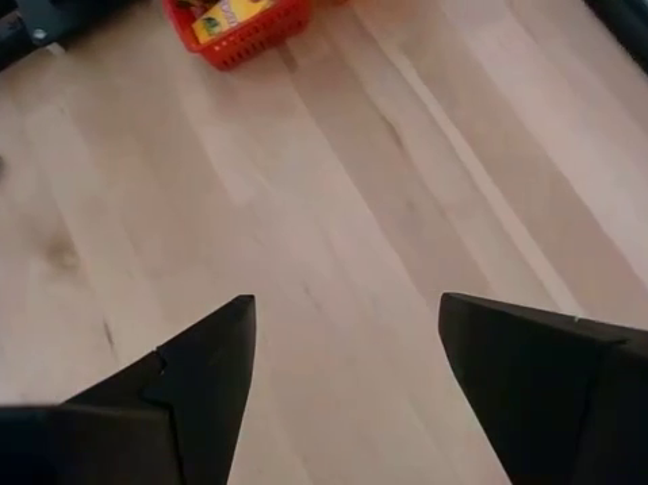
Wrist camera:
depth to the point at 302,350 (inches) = 13.4
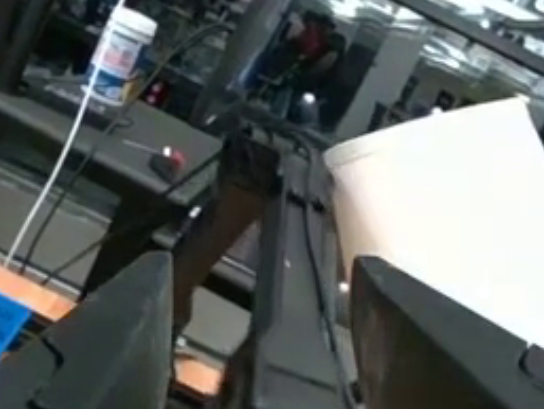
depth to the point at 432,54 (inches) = 148.1
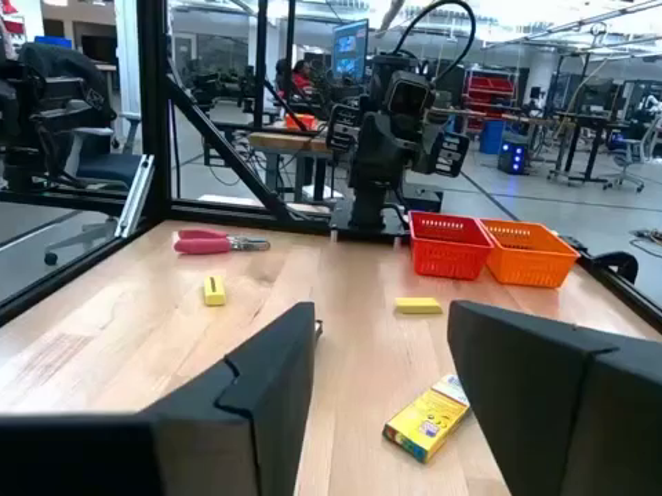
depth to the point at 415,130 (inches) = 23.2
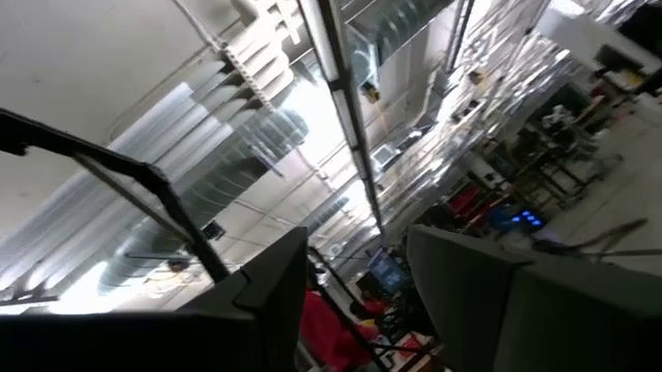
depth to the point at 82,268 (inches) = 99.3
